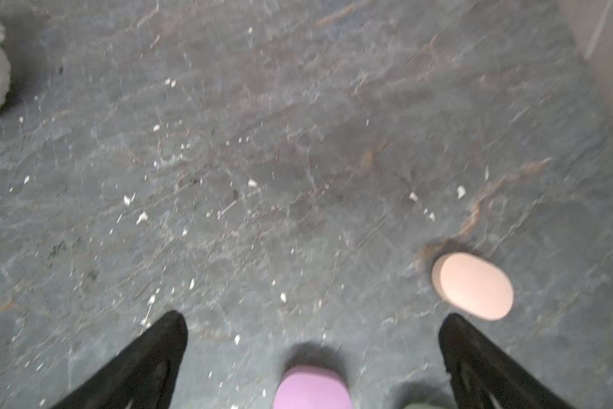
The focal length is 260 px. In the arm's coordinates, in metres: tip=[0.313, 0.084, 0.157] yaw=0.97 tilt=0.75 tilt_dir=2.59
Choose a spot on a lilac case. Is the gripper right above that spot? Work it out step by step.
Lilac case: at (312, 390)
Going straight down, the gripper lands at: (319, 283)
Offset right in the image ≈ -0.005 m
Offset up in the image ≈ -0.070 m
Image right, in the arm's axes = (cos(yaw), sin(yaw)) = (cos(0.97), sin(0.97)) = (0.565, 0.825)
Image up, in the arm's axes = (-sin(yaw), cos(yaw)) = (-0.825, 0.565)
Move = offset right × image right + offset up × image up = -0.005 × (0.565, 0.825) + (-0.070) × (-0.825, 0.565) = (0.055, -0.044) m
Goal = tip + move = (0.313, 0.084) + (0.055, -0.044) = (0.368, 0.040) m
Length of the move = √(0.055² + (-0.044)²) = 0.070 m
Lined up (within 0.02 m)? 0.070 ≥ 0.02, so no
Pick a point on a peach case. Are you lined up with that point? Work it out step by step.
Peach case: at (471, 286)
Going straight down, the gripper lands at: (319, 283)
Offset right in the image ≈ 0.126 m
Offset up in the image ≈ -0.001 m
Image right, in the arm's axes = (cos(yaw), sin(yaw)) = (cos(0.97), sin(0.97)) = (0.565, 0.825)
Image up, in the arm's axes = (-sin(yaw), cos(yaw)) = (-0.825, 0.565)
Move = offset right × image right + offset up × image up = 0.126 × (0.565, 0.825) + (-0.001) × (-0.825, 0.565) = (0.072, 0.103) m
Goal = tip + move = (0.313, 0.084) + (0.072, 0.103) = (0.385, 0.187) m
Length of the move = √(0.072² + 0.103²) = 0.126 m
Lined up (within 0.02 m)? 0.126 ≥ 0.02, so no
